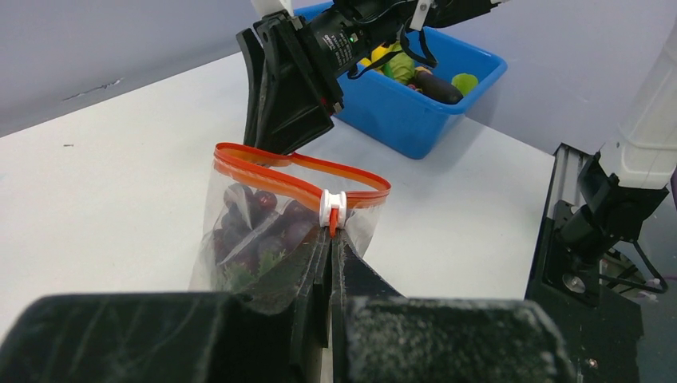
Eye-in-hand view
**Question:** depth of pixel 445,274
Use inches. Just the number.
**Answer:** 17.5

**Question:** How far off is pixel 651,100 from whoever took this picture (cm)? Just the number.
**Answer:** 35.7

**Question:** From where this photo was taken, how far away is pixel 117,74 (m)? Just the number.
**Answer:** 0.612

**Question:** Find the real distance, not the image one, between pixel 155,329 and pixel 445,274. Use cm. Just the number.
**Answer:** 44.7

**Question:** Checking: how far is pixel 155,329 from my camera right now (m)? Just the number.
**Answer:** 0.032

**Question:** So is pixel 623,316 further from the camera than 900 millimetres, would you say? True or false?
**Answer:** false

